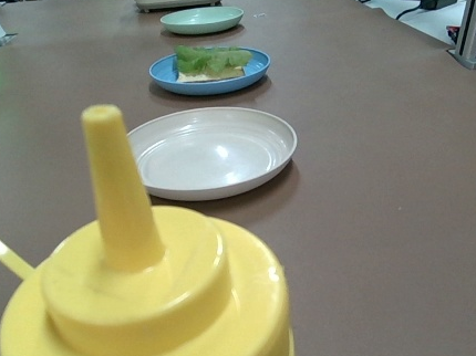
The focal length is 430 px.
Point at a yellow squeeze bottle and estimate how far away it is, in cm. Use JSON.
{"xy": [146, 338], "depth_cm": 9.0}
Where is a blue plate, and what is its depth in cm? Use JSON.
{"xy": [163, 71], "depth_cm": 72.4}
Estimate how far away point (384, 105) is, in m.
0.57
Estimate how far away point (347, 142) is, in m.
0.50
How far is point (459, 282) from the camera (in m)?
0.31
